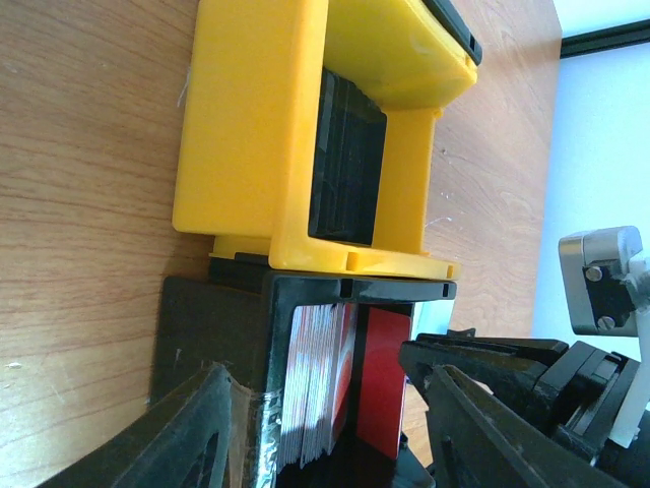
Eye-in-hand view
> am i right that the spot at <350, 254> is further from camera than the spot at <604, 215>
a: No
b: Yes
a
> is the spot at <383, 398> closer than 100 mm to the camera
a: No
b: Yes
a
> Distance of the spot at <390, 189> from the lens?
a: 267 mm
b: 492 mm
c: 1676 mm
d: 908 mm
a
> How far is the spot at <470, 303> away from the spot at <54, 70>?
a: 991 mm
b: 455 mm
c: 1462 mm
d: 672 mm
b
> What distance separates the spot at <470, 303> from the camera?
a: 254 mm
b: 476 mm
b
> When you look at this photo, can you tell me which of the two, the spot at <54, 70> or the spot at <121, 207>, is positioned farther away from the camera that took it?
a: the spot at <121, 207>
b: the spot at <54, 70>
a
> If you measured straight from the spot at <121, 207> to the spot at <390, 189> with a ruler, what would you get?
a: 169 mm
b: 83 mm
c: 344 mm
a
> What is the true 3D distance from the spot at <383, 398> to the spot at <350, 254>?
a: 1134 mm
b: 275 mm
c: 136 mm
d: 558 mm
c
